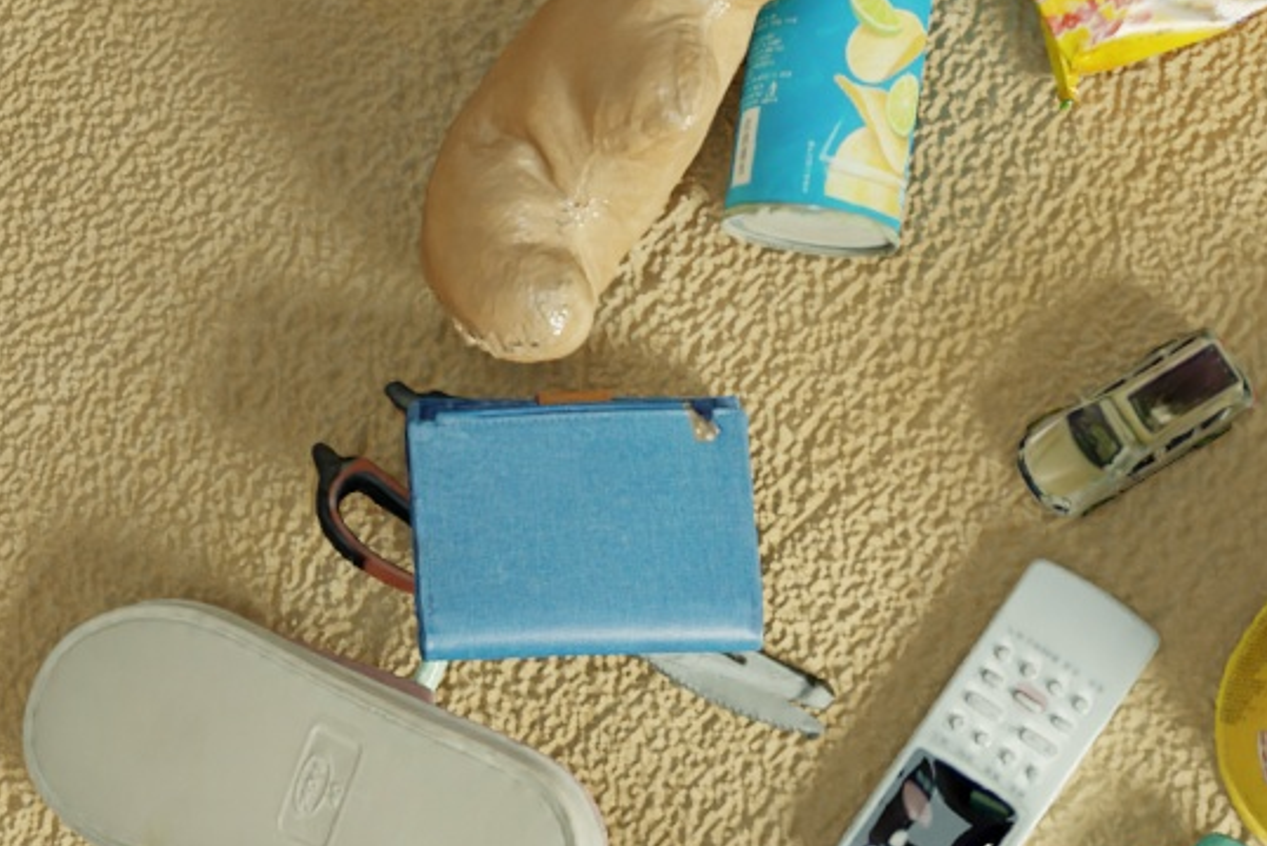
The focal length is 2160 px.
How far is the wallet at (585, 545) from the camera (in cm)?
82.2
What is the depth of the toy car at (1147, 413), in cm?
81.5
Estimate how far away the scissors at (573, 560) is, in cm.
84.6
